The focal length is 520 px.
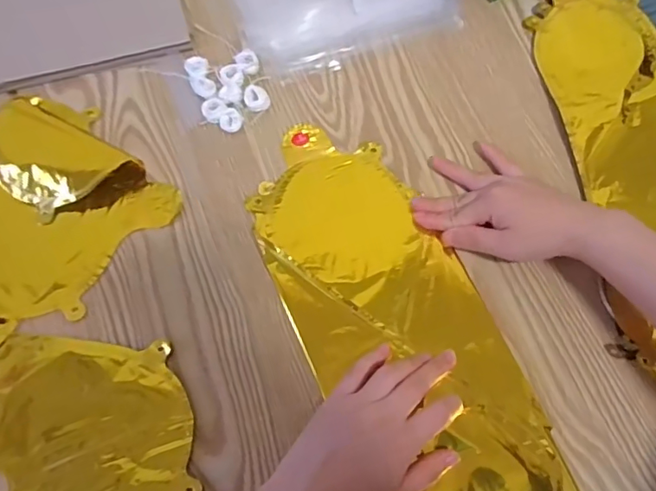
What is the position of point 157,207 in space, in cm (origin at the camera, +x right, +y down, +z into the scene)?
(-13.8, -2.8, 46.7)

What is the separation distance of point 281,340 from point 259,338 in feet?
0.059

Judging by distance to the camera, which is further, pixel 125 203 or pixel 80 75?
pixel 80 75

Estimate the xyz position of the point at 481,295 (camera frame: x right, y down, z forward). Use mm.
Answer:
(123, 40, 399)

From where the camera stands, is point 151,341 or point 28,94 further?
point 28,94

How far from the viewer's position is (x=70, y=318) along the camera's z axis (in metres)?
0.430

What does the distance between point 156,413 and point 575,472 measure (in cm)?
30.6

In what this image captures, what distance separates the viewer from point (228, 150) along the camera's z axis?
19.02 inches

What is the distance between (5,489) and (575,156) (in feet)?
1.668

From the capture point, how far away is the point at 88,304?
43.5cm

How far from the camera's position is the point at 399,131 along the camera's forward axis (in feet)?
1.569

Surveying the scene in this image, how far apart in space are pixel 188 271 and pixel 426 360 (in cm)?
20.4

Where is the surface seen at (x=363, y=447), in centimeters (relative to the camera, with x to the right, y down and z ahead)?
(2.3, 13.0, 32.1)

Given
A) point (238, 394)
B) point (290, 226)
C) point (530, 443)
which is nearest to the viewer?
point (530, 443)

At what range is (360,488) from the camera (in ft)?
1.012

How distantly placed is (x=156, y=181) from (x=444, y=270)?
256mm

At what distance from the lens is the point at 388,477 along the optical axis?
0.312 metres

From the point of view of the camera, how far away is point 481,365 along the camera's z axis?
37.3 cm

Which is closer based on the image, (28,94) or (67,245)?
(67,245)

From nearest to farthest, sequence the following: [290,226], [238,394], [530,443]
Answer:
[530,443] < [238,394] < [290,226]

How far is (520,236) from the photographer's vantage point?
37.4cm

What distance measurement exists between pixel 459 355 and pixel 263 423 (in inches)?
6.09

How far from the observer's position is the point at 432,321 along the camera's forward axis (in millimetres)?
396
